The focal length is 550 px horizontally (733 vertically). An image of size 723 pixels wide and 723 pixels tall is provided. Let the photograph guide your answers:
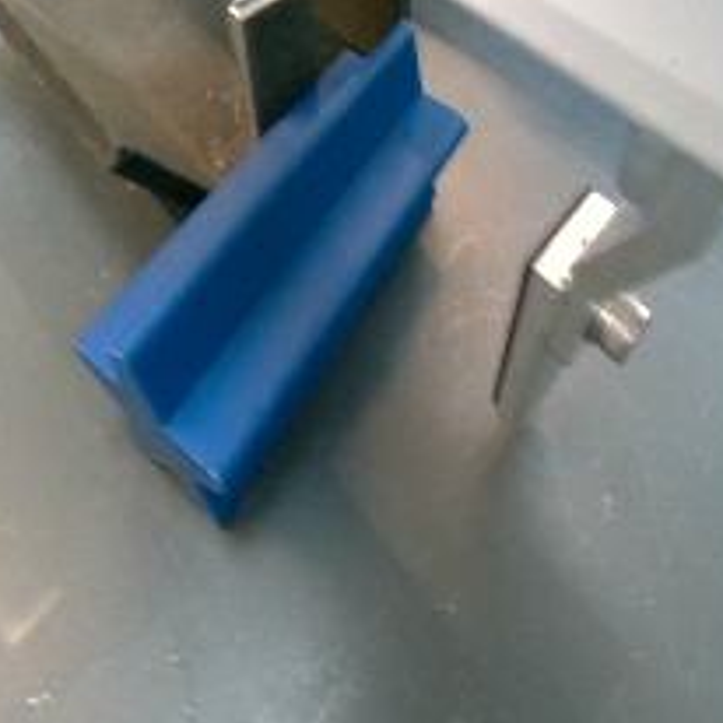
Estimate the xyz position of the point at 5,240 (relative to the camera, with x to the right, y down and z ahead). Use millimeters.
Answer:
(-108, -28, 165)

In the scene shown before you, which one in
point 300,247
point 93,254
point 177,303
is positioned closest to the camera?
point 177,303

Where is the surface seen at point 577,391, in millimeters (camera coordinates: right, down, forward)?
(58, 6, 145)

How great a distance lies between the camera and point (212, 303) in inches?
4.42

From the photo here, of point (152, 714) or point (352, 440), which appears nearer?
point (152, 714)

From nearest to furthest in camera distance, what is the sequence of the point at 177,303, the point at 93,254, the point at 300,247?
1. the point at 177,303
2. the point at 300,247
3. the point at 93,254

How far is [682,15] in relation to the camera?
63 millimetres

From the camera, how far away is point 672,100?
0.217 feet

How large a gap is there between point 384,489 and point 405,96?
8.0 cm

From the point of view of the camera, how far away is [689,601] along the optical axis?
12.1 centimetres

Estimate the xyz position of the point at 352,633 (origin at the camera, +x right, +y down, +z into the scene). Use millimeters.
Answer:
(-2, 44, 118)

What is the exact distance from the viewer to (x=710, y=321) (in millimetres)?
156

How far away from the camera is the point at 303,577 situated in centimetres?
12.3

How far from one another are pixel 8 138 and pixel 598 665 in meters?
0.212

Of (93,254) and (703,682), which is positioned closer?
(703,682)

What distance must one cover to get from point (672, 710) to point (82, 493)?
0.136 metres

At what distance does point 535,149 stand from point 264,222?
4.29 inches

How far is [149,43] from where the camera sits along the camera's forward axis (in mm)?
198

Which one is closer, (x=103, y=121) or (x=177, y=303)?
(x=177, y=303)

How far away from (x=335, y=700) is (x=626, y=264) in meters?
0.085

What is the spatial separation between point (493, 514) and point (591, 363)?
46 millimetres

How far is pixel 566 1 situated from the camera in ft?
0.236

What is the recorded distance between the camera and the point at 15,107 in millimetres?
192
